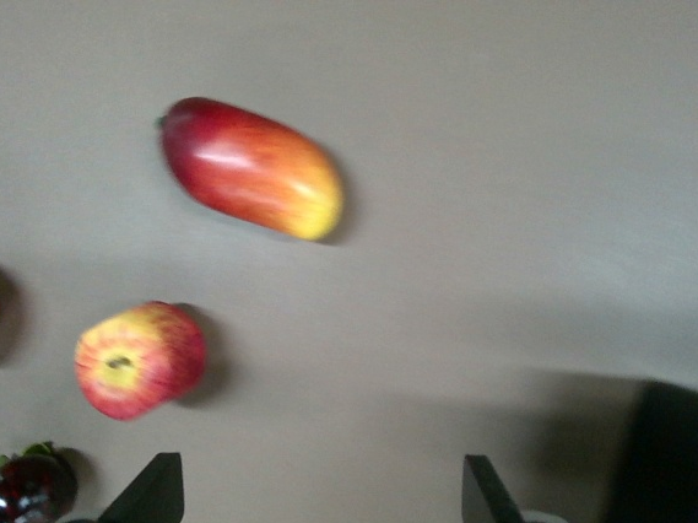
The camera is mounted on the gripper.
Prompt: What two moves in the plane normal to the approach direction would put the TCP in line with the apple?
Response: 0.116 m to the left and 0.016 m up.

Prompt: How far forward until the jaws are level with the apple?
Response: 0.115 m.

